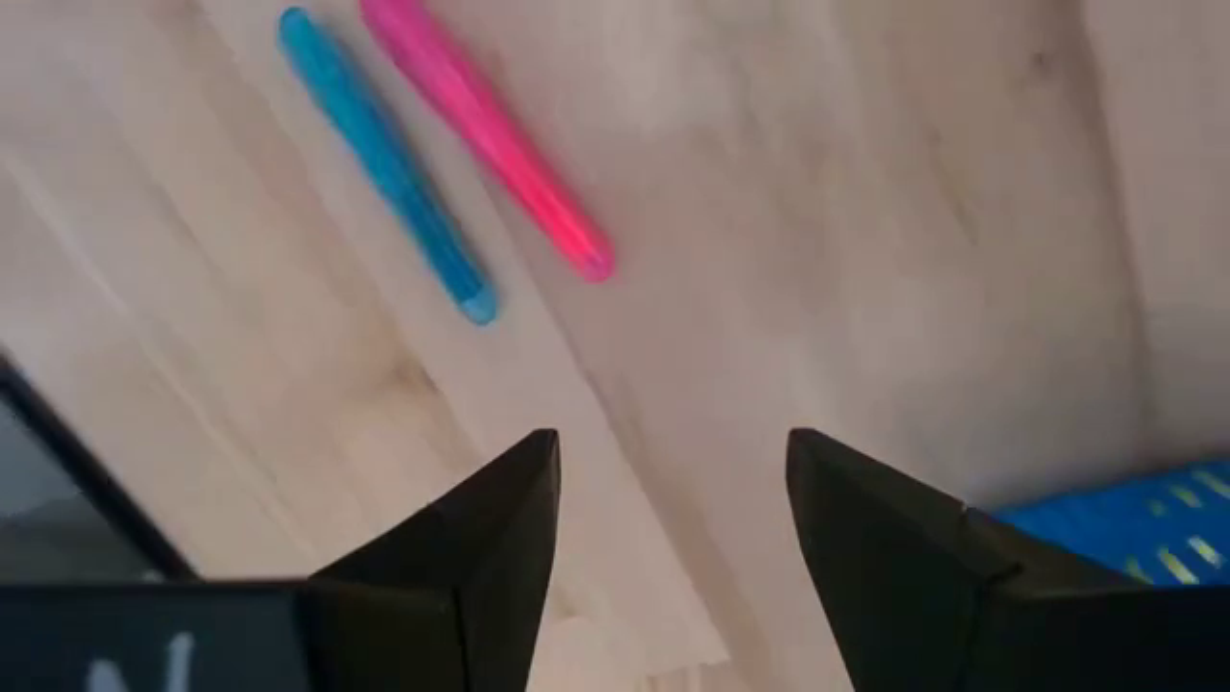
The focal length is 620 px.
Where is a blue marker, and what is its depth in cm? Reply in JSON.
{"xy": [343, 97], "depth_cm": 15.3}
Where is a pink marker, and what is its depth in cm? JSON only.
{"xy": [429, 58], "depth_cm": 14.5}
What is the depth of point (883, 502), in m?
0.075
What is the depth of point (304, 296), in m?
0.187
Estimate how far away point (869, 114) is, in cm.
14.0
